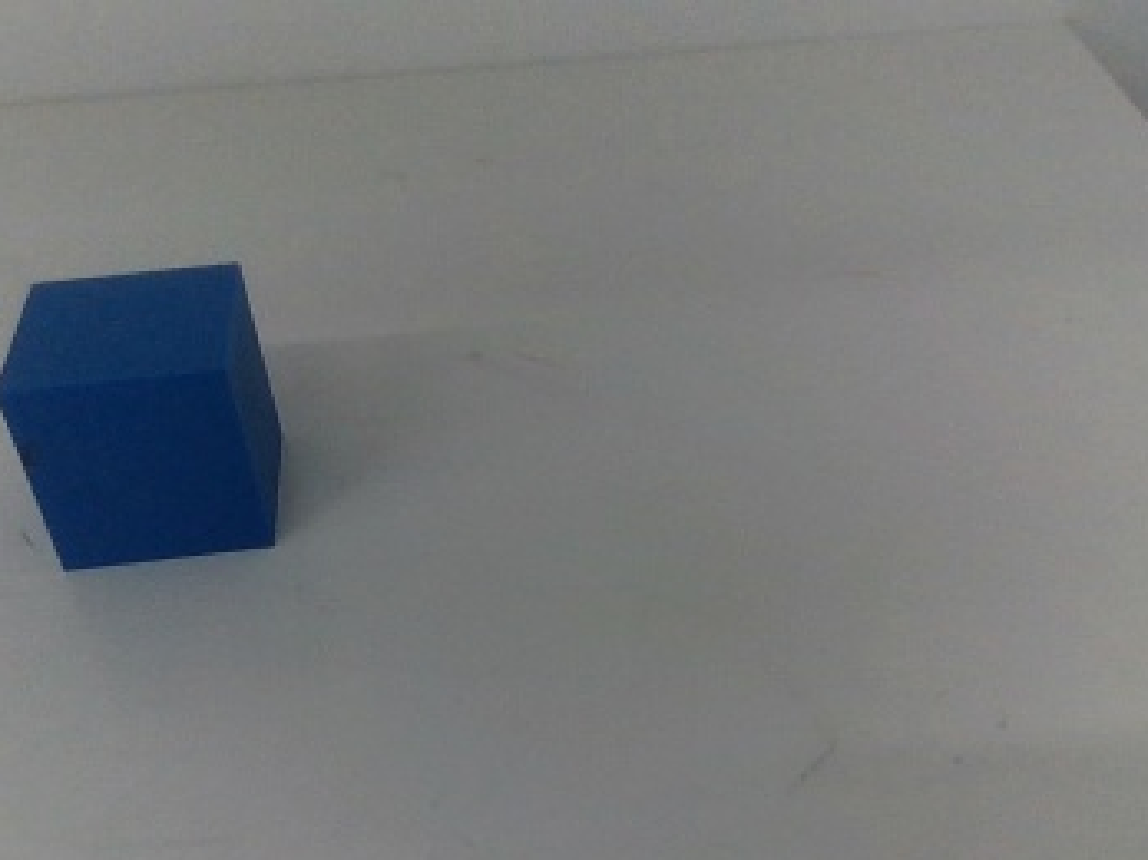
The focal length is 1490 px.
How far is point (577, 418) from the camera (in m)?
0.407
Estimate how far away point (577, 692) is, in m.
0.326
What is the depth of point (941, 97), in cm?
55.2
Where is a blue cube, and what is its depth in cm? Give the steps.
Position in the image: (133, 382)
Opposite edges: (123, 277), (155, 556)
Apparent size = √((155 − 123)² + (556 − 277)²) = 281 px
Physical size ≈ 6.9 cm
Distance from the camera = focal length × physical size ÷ apparent size = 1490 × 6.9 ÷ 281 = 36.6 cm
